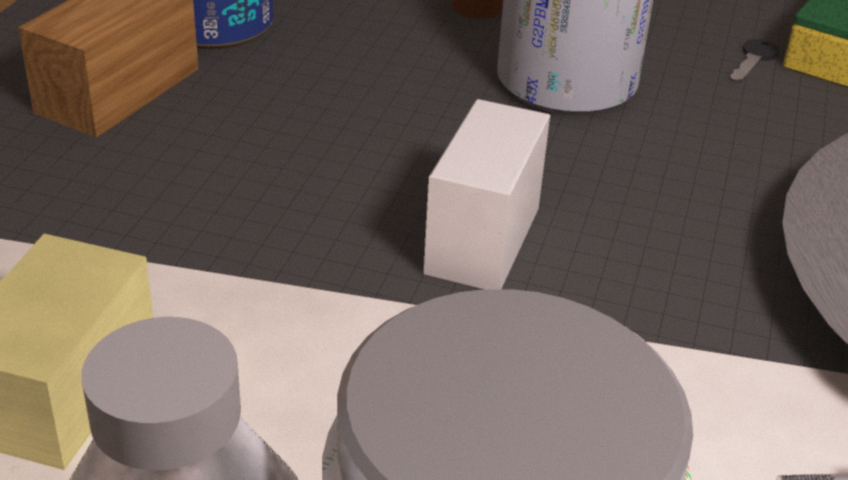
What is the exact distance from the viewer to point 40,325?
410mm

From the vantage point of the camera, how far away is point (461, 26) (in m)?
0.69

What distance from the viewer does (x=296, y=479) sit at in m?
0.27

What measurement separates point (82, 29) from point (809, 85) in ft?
1.24

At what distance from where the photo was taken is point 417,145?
1.921ft

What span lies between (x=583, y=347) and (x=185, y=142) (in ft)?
1.20

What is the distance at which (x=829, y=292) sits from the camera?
0.48 metres

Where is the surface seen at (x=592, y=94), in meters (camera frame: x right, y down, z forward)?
(0.084, -0.072, 0.601)

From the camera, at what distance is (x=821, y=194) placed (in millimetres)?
532

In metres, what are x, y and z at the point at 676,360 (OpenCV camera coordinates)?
(0.098, 0.047, 0.471)

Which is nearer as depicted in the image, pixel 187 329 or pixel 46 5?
pixel 187 329

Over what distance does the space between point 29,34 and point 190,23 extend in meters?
0.08

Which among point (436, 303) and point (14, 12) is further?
point (14, 12)

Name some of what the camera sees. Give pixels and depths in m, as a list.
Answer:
- block [106, 58]: 0.566 m

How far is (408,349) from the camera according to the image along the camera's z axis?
249 mm

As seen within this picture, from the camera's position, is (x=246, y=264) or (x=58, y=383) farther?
(x=246, y=264)

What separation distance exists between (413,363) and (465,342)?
0.50 inches

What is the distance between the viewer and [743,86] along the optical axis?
2.117 ft
